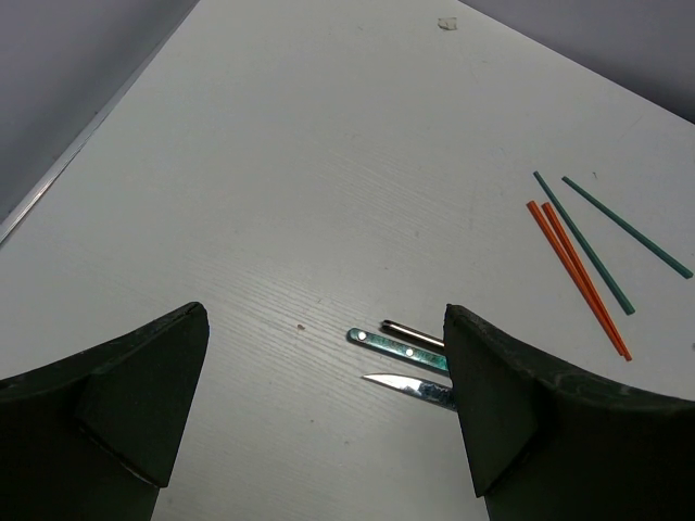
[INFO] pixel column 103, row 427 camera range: 83 mm
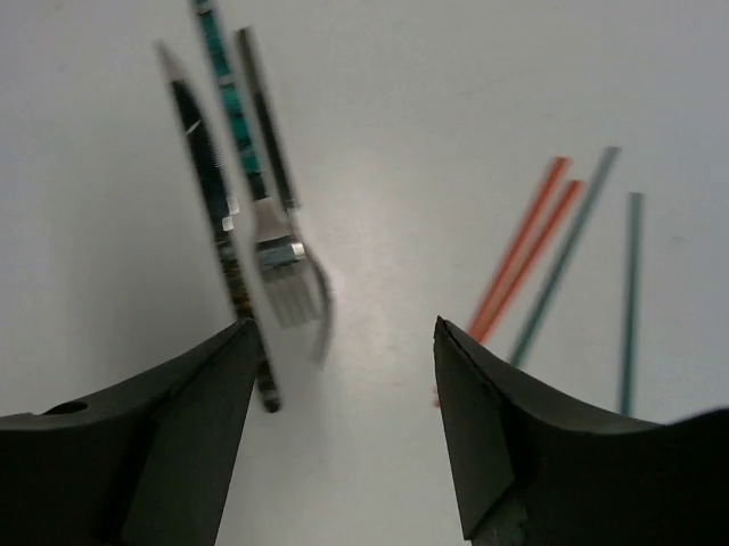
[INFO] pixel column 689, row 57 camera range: 337 mm
